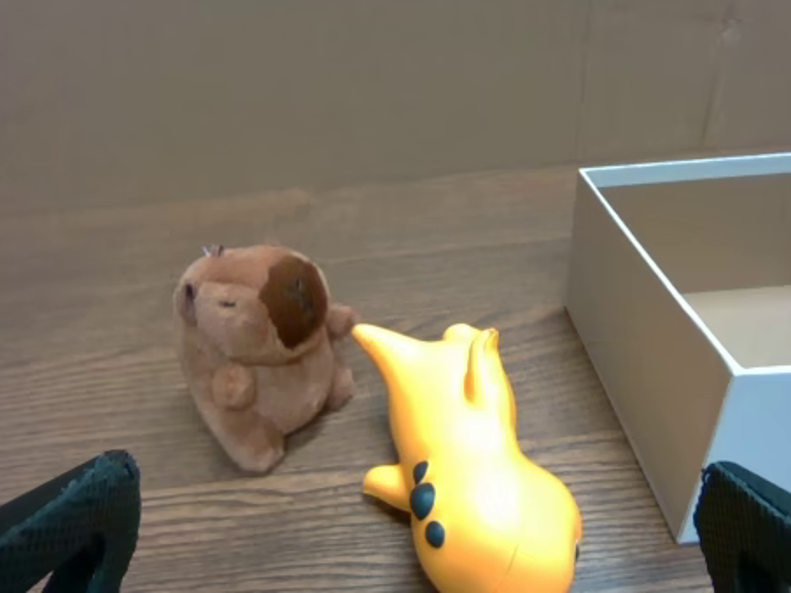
To reach the yellow toy seen at (494,508), the brown plush toy seen at (265,324) would have to move horizontally in the image, toward the right.
For the yellow toy seen at (494,508) versus the brown plush toy seen at (265,324) in the camera frame, the vertical direction is down.
